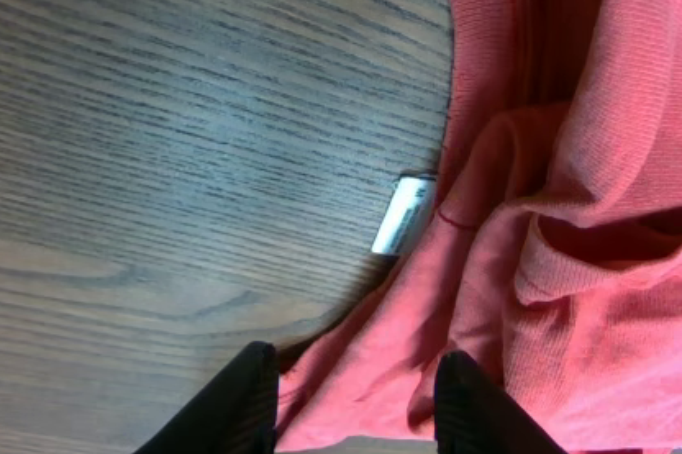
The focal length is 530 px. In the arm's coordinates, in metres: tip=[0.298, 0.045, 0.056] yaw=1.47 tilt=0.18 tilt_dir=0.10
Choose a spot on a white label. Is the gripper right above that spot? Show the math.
White label: at (409, 212)
Where the gripper would land: (349, 161)
Offset right in the image ≈ 0.018 m
Offset up in the image ≈ -0.019 m
Image right, in the arm's axes = (cos(yaw), sin(yaw)) = (cos(1.47), sin(1.47)) = (0.101, 0.995)
Image up, in the arm's axes = (-sin(yaw), cos(yaw)) = (-0.995, 0.101)
Move = offset right × image right + offset up × image up = 0.018 × (0.101, 0.995) + (-0.019) × (-0.995, 0.101) = (0.021, 0.016) m
New position = tip + move = (0.298, 0.045) + (0.021, 0.016) = (0.319, 0.061) m
Length of the move = √(0.021² + 0.016²) = 0.026 m
Lined up (within 0.02 m)? 0.026 ≥ 0.02, so no
